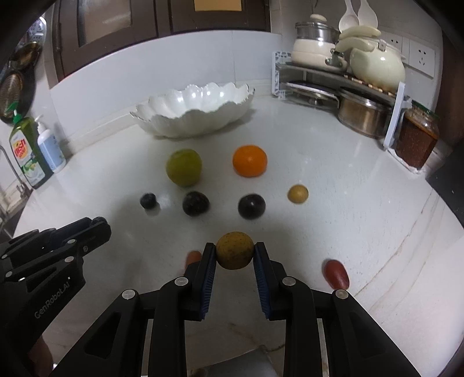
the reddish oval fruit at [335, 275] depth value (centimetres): 12.6
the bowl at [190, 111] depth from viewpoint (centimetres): 25.0
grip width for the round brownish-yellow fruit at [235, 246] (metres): 0.024
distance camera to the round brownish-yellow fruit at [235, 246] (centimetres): 10.9
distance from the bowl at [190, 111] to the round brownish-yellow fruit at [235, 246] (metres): 0.229
